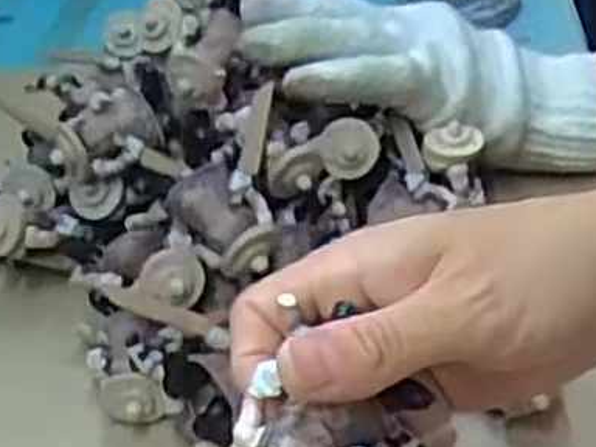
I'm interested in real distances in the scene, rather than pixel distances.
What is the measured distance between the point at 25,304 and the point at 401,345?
0.26 meters

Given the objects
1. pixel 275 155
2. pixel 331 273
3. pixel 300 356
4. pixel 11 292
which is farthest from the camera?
pixel 11 292

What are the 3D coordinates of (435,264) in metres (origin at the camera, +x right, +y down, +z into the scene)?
(0.039, 0.012, 0.297)

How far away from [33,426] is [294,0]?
0.23 metres

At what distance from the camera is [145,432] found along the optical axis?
1.409 ft

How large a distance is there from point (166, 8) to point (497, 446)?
0.26 m

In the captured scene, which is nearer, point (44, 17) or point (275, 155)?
point (275, 155)

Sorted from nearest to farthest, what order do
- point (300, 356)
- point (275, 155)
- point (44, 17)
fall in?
point (300, 356)
point (275, 155)
point (44, 17)

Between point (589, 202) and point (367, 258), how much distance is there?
67 mm

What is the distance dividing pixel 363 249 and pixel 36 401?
204 millimetres

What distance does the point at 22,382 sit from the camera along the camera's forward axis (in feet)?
1.50

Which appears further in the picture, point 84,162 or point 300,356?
point 84,162

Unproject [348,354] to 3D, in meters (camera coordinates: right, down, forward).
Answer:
(0.013, 0.035, 0.281)

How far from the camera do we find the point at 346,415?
11.46 inches

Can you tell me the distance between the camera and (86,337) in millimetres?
463

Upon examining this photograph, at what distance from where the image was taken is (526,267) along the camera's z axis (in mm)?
291

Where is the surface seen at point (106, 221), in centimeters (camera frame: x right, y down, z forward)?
(-9.0, -0.1, 49.8)

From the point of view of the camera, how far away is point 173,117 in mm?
492

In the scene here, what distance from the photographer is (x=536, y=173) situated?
542 mm

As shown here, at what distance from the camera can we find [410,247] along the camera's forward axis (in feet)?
0.98

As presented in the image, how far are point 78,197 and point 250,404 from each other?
22.5 centimetres

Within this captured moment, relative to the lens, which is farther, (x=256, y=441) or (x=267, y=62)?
(x=267, y=62)

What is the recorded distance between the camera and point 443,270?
0.962 feet
